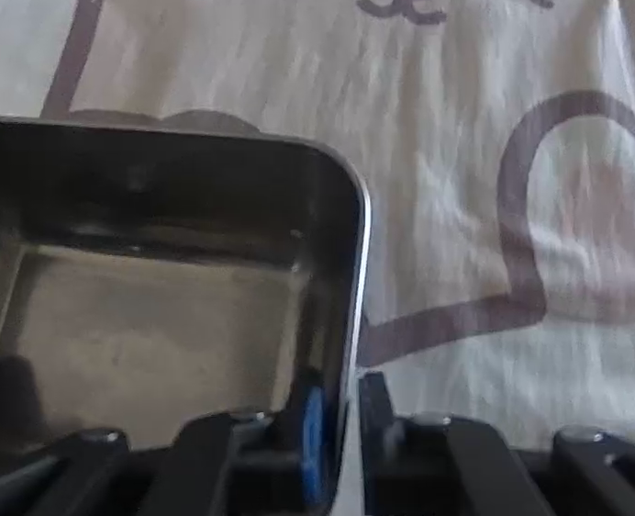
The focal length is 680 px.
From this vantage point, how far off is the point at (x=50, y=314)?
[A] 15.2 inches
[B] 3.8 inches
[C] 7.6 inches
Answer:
[C] 7.6 inches
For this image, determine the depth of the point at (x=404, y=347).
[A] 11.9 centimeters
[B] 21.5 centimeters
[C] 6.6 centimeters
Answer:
[B] 21.5 centimeters
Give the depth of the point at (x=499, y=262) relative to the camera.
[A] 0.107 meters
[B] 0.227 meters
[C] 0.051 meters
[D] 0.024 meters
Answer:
[B] 0.227 meters
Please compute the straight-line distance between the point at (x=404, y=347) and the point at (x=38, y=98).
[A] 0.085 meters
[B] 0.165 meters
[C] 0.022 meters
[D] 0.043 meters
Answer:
[B] 0.165 meters
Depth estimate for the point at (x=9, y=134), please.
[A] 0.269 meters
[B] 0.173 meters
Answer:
[B] 0.173 meters
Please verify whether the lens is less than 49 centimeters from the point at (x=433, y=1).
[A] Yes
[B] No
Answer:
[A] Yes
